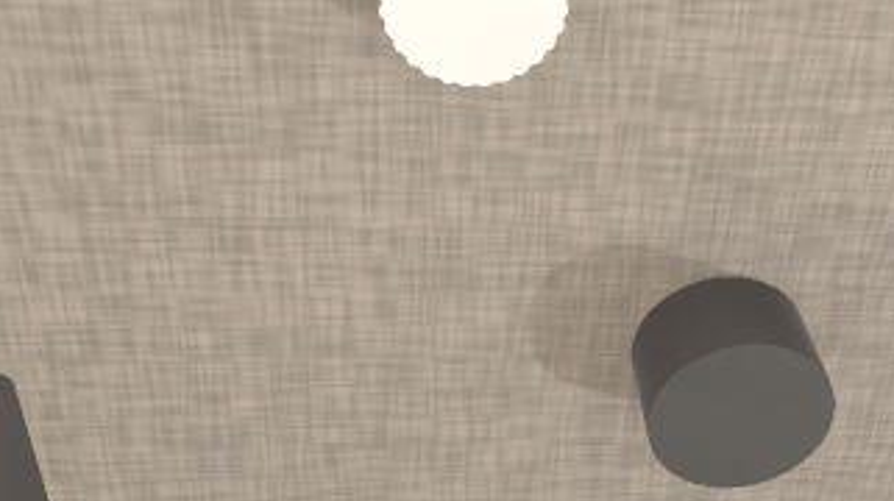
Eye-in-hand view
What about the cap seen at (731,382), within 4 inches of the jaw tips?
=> no
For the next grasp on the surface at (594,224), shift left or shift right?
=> right
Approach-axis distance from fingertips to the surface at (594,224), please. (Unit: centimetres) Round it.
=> 15
